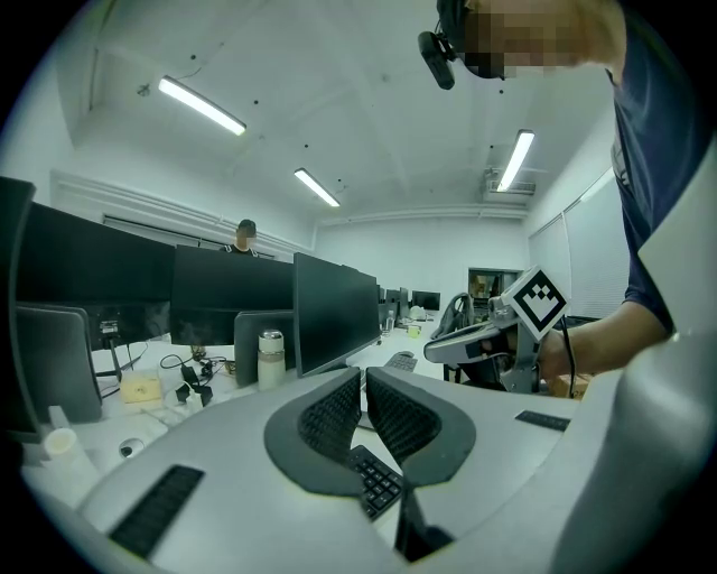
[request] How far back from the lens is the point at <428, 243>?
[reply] roughly 3.42m
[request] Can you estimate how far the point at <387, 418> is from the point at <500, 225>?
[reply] roughly 4.23m
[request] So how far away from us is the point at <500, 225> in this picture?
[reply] roughly 2.82m
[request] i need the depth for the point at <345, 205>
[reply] roughly 4.19m
